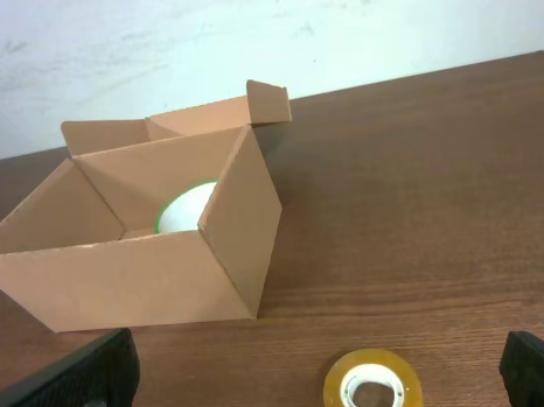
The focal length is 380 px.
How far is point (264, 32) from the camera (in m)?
0.552
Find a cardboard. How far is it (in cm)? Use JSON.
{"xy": [75, 255], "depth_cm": 25.5}
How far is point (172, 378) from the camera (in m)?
0.274
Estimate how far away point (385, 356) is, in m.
0.233
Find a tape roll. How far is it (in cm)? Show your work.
Position in the image: (370, 365)
Endpoints: (325, 384), (419, 384)
Apparent size = 419 - 325 = 94 px
Physical size ≈ 5.5 cm
Distance from the camera = focal length × physical size / apparent size = 380 × 5.5 / 94 = 22.2 cm
